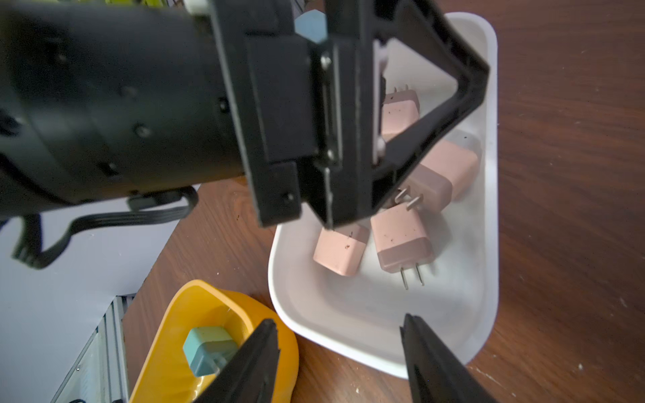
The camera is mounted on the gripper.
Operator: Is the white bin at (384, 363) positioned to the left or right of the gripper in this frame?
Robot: Easy: right.
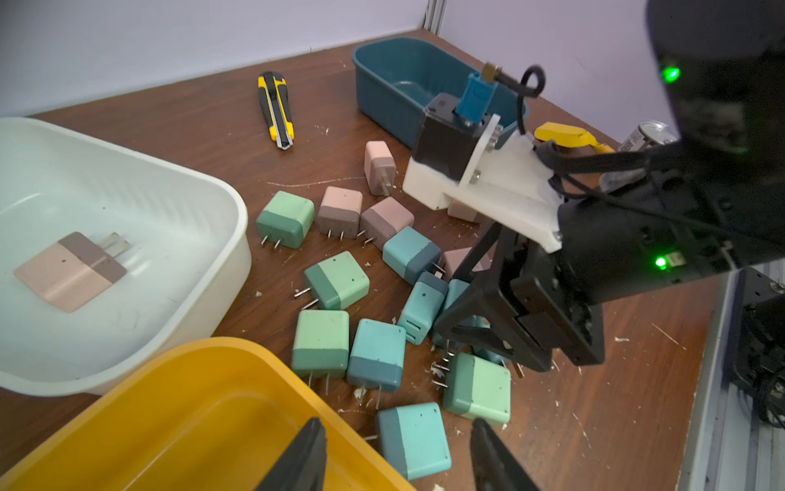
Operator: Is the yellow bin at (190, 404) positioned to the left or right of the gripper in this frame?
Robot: Easy: left.
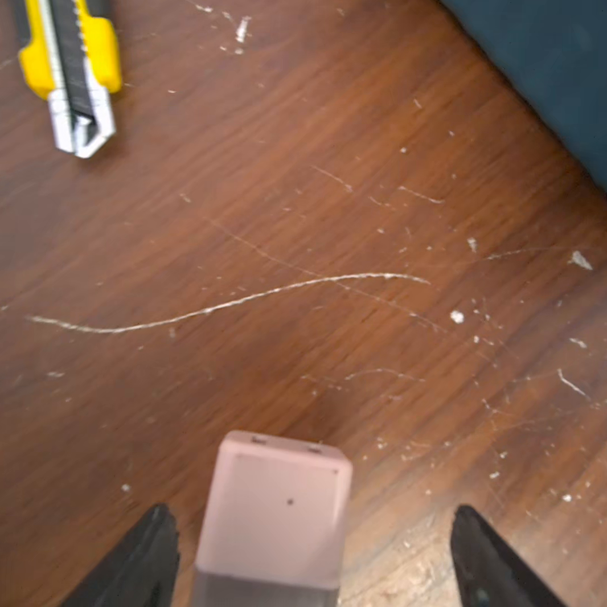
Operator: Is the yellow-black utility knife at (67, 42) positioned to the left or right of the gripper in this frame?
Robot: Easy: left.
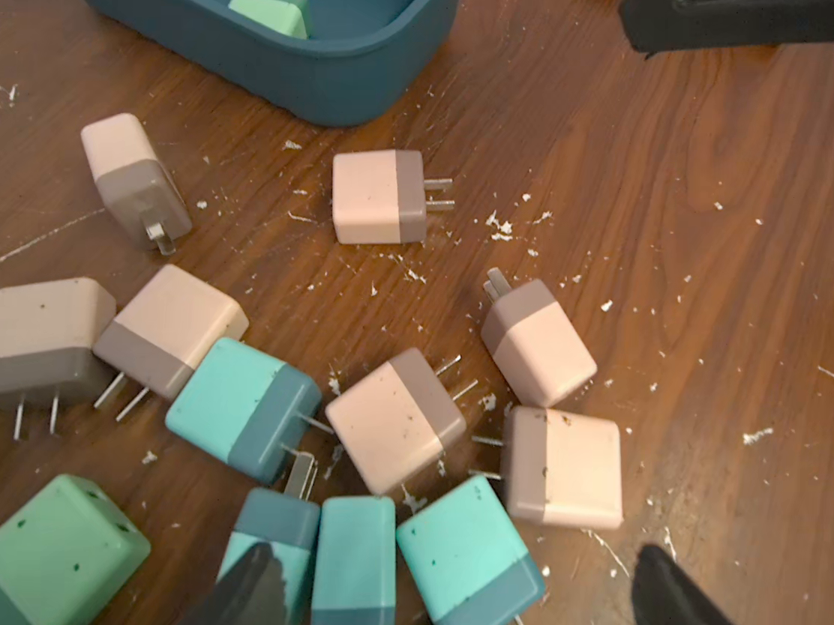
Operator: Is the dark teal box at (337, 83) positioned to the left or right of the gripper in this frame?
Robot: Easy: left.
